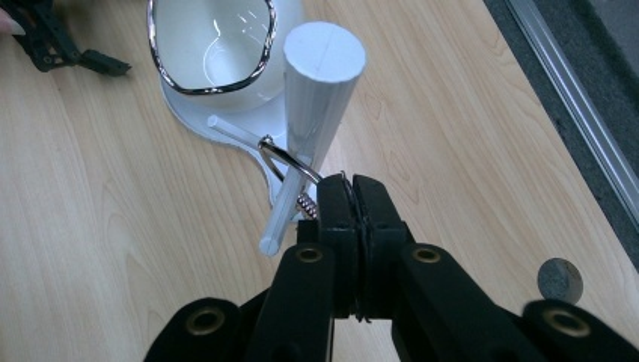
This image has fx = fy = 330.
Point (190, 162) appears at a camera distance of 33 cm.
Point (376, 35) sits 37 cm from the camera.
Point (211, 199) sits 32 cm from the camera.
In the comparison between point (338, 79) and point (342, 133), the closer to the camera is point (338, 79).
